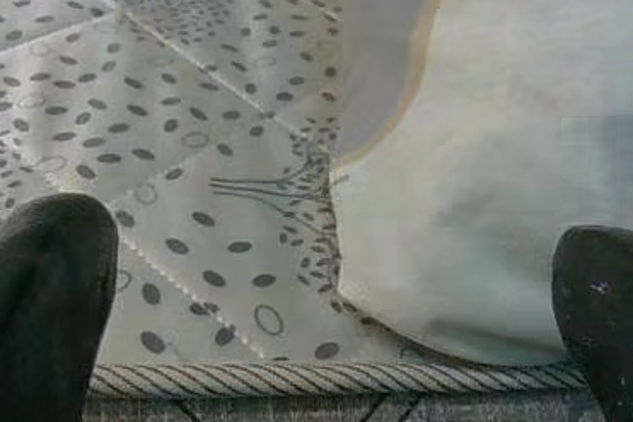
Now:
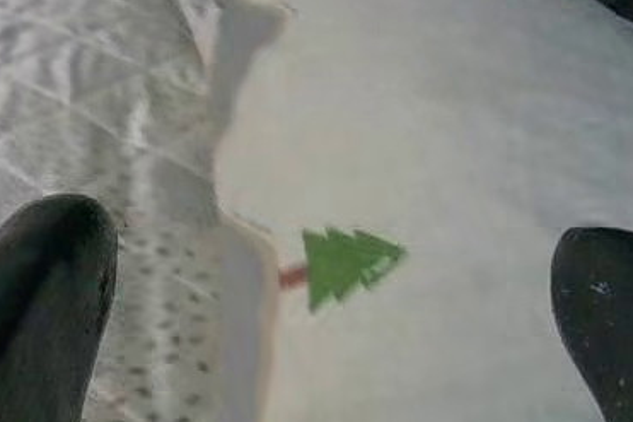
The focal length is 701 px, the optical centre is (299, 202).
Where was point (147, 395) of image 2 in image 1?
[243, 69]
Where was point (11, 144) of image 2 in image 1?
out of view
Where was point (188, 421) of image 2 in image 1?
[293, 97]
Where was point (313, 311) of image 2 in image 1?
out of view
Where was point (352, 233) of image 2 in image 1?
out of view
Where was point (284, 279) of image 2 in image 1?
out of view
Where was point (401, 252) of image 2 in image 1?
out of view
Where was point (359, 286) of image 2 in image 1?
out of view
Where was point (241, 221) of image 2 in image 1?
out of view
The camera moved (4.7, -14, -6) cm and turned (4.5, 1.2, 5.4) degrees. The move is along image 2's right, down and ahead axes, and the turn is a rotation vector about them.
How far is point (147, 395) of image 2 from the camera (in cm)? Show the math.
Same point in image 1: (243, 69)
Lens distortion: small
With the camera's turn undone = (243, 69) rotated by (-4.5, -1.2, -5.4) degrees = (219, 131)
Disparity in y = 131 − 395 = -264 px
Pixels from centre = 131 − 202 = -71 px
Depth = (focal length × move down − pixels from centre × move ahead) / disparity = (701 × (-14) − (-71) × (-6)) / (-264) = (-9814 − 426) / (-264) = -10240 / (-264) = 38.8 cm
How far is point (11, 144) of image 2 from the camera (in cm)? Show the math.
Same point in image 1: out of view, so can't triangulate
Depth ≈ 55.2 cm
